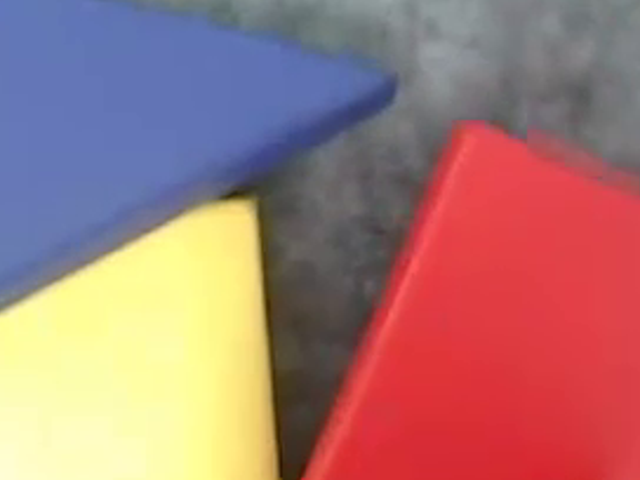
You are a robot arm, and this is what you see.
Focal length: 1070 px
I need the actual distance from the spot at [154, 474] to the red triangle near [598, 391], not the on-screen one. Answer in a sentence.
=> The estimated distance from the red triangle near [598, 391] to the spot at [154, 474] is 5.2 cm.
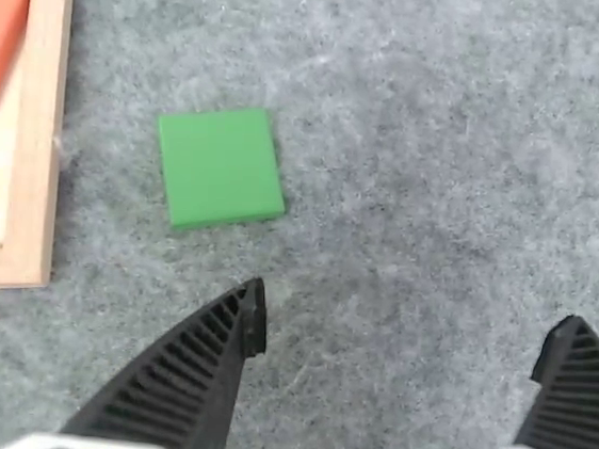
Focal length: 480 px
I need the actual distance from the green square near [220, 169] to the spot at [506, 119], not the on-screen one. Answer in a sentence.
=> The estimated distance from the spot at [506, 119] to the green square near [220, 169] is 11.5 cm.
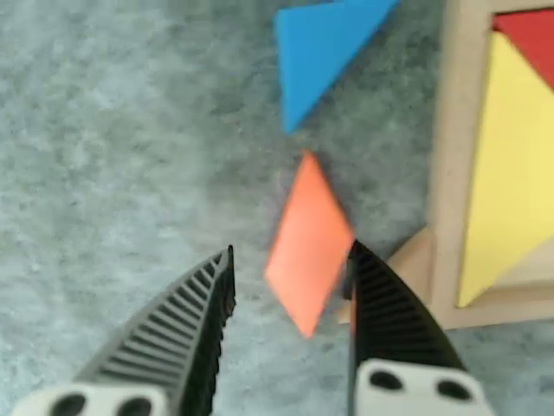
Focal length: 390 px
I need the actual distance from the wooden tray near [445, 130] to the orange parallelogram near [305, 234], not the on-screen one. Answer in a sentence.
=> The estimated distance from the orange parallelogram near [305, 234] to the wooden tray near [445, 130] is 5.2 cm.
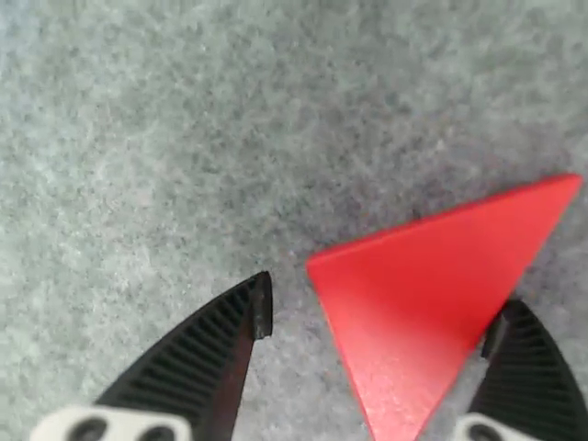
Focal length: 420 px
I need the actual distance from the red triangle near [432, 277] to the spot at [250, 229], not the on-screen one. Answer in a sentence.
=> The estimated distance from the spot at [250, 229] to the red triangle near [432, 277] is 5.1 cm.
